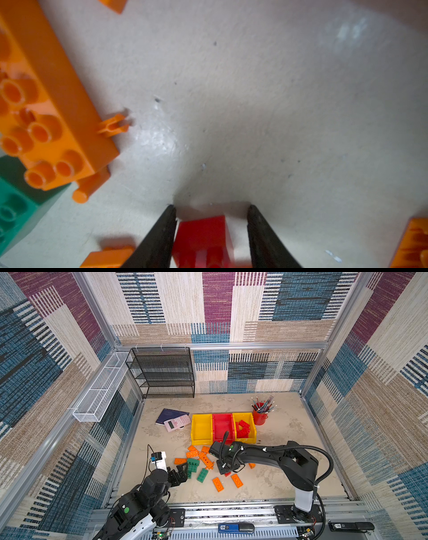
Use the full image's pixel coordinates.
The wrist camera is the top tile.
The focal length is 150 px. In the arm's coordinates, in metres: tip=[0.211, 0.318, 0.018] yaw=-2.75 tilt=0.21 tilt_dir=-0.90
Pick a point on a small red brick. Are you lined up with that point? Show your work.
Small red brick: at (201, 239)
Spot straight below the gripper: (210, 218)
Offset right in the picture ≈ -0.005 m
Offset up in the picture ≈ -0.006 m
Picture right, in the arm's axes = (cos(yaw), sin(yaw)) = (cos(-2.75), sin(-2.75)) = (-0.924, -0.382)
Picture up, in the arm's axes = (-sin(yaw), cos(yaw)) = (0.382, -0.924)
Move = offset right * picture right + offset up * picture up = -0.005 * (-0.924, -0.382) + (-0.006) * (0.382, -0.924) = (0.002, 0.007) m
New position = tip + move = (0.211, 0.318) + (0.002, 0.007) = (0.213, 0.325) m
Length of the move = sqrt(0.002^2 + 0.007^2) = 0.007 m
Lined up (within 0.02 m)? 0.007 < 0.02, so yes
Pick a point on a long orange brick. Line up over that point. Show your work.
Long orange brick: at (53, 110)
Spot straight below the gripper: (210, 218)
Offset right in the picture ≈ -0.069 m
Offset up in the picture ≈ 0.064 m
Picture right, in the arm's axes = (cos(yaw), sin(yaw)) = (cos(-2.75), sin(-2.75)) = (-0.924, -0.382)
Picture up, in the arm's axes = (-sin(yaw), cos(yaw)) = (0.382, -0.924)
Move = offset right * picture right + offset up * picture up = -0.069 * (-0.924, -0.382) + 0.064 * (0.382, -0.924) = (0.088, -0.033) m
New position = tip + move = (0.211, 0.318) + (0.088, -0.033) = (0.299, 0.285) m
Length of the move = sqrt(0.088^2 + (-0.033)^2) = 0.094 m
Already lined up (within 0.02 m)? 0.094 >= 0.02, so no
